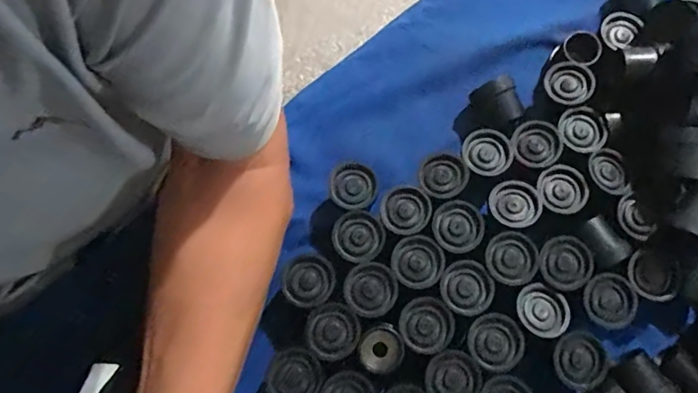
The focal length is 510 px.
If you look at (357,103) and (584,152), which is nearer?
(584,152)

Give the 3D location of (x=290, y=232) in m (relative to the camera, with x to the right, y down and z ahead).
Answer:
(-0.042, 0.026, 0.374)

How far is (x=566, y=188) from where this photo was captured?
1.152ft

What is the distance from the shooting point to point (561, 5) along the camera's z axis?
42.7 centimetres

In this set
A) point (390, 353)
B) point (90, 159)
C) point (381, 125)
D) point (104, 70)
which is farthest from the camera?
point (381, 125)

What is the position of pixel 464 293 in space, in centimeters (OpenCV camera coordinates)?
(7.6, 6.4, 33.4)

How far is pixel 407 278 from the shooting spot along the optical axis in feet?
1.111

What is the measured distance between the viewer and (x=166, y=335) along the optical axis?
0.307 meters

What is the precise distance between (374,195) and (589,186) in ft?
0.499

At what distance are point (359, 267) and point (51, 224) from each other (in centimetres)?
21.3

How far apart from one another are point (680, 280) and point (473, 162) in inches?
6.24

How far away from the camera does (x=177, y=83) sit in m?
0.225

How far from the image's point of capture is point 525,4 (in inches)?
16.90

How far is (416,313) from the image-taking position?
13.10 inches

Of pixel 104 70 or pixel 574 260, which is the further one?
pixel 574 260

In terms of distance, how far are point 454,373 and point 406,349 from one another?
0.033 m

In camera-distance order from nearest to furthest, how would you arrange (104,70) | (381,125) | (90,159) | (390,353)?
(104,70) → (90,159) → (390,353) → (381,125)

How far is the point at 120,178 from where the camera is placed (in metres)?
0.335

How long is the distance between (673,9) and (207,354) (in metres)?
0.406

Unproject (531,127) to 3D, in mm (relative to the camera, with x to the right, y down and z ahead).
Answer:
(134, -51, 366)

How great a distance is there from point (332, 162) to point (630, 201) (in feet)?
0.711

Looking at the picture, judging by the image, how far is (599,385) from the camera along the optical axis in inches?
12.43

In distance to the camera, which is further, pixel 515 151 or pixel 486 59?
pixel 486 59
